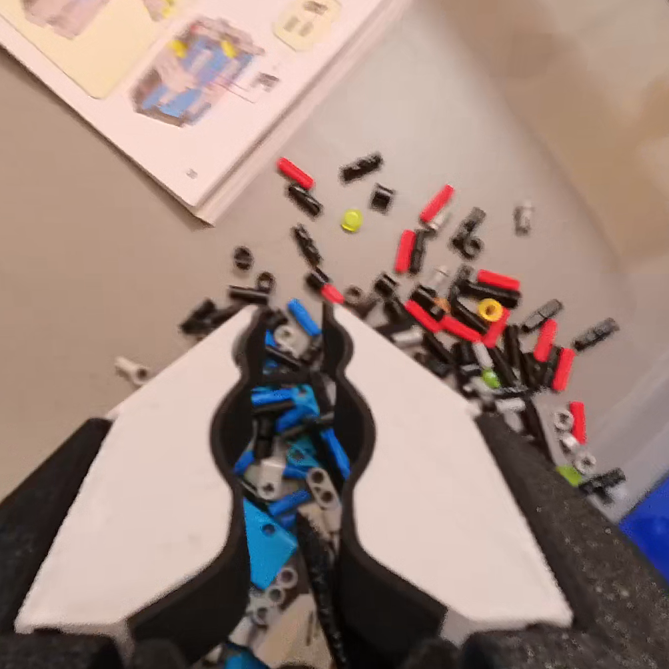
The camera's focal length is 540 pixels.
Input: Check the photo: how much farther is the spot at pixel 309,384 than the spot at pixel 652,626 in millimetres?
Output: about 139 mm
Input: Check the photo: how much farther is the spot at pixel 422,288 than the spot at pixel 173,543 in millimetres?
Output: about 137 mm
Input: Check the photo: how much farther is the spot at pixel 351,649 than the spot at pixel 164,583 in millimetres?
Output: about 117 mm
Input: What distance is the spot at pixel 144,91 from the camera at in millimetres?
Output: about 209 mm
